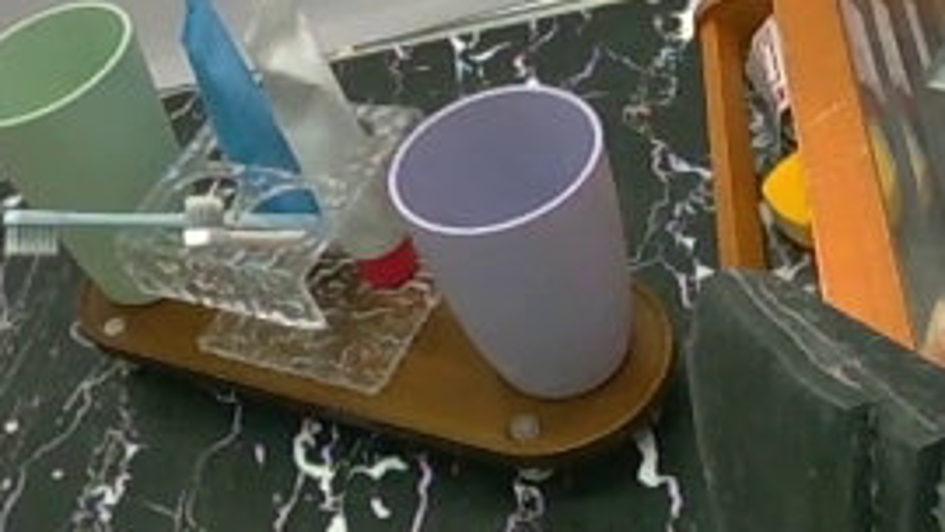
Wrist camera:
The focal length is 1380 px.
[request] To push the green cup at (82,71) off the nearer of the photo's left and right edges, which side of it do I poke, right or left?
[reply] Right
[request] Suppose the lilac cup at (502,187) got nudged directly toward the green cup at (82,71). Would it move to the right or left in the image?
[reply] Left
